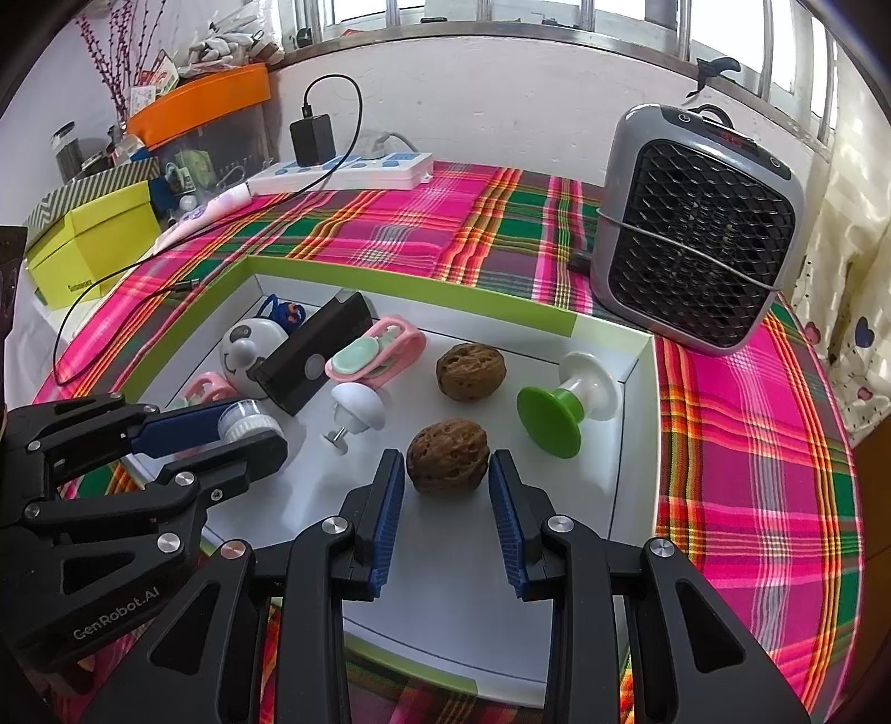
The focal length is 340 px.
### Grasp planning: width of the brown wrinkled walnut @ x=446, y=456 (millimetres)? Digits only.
28

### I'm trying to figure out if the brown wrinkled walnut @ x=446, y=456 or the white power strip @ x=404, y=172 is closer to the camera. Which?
brown wrinkled walnut

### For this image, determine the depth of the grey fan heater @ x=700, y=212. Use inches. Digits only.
4.6

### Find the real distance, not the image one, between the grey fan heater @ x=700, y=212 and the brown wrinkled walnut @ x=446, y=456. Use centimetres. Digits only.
16.0

